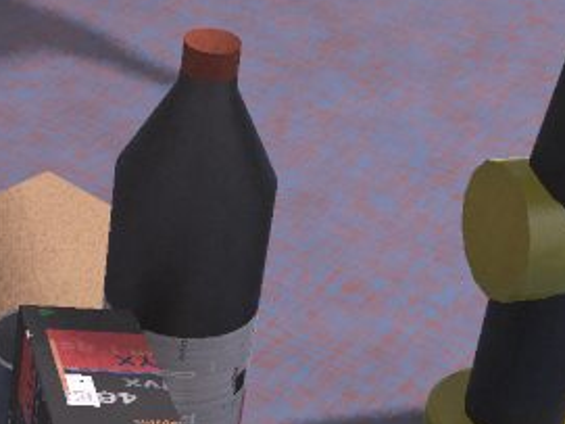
the bottle seen at column 197, row 243 → the spot at pixel column 240, row 318 length: 6.3 cm
estimated 3D distance, the spot at pixel column 3, row 197 to the spot at pixel column 146, row 216: 40.3 cm
the spot at pixel column 349, row 308 to the spot at pixel column 249, row 191 straight line: 37.4 cm
more distant: the bottle seen at column 197, row 243 or the spot at pixel column 3, row 197: the spot at pixel column 3, row 197
the spot at pixel column 349, row 308 or the spot at pixel column 240, row 318 nearer camera: the spot at pixel column 240, row 318
the spot at pixel column 486, row 397 observed depth: 110.2 cm
estimated depth of the spot at pixel column 249, row 191: 91.8 cm
